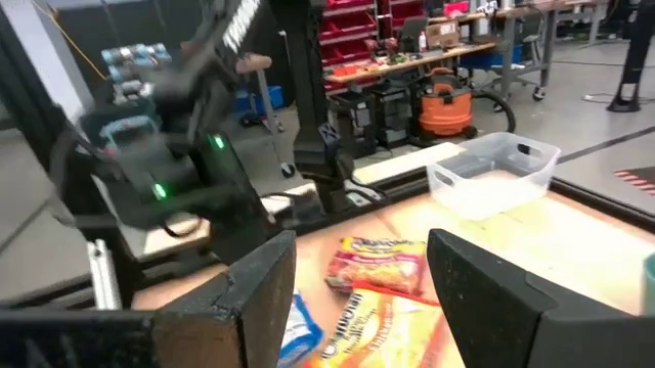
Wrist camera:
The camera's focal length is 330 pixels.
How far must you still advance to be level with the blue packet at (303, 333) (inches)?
7.7
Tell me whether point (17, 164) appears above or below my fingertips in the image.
above
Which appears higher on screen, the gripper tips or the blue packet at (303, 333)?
the gripper tips
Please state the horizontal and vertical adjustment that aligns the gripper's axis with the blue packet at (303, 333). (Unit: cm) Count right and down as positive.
(-4.0, 23.2)
